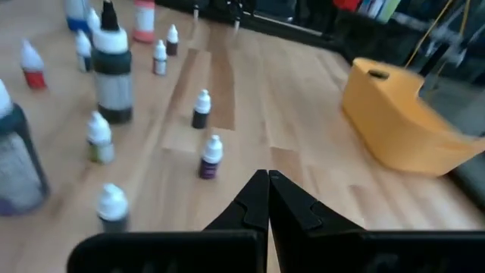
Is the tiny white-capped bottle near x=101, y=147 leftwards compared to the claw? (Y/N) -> Y
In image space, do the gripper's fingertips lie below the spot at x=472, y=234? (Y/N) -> N
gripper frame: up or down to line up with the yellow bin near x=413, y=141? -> down
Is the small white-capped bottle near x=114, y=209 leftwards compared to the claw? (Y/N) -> Y
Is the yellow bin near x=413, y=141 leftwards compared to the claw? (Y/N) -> N
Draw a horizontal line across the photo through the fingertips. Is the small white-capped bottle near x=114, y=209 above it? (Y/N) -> N
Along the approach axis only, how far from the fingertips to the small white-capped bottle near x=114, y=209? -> roughly 3.5 centimeters
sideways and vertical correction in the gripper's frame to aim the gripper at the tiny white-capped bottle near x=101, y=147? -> 13.6 centimeters left, 2.6 centimeters down
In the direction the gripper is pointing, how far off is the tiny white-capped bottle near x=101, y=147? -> roughly 9.7 centimeters
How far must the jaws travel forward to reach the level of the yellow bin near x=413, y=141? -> roughly 17.3 centimeters
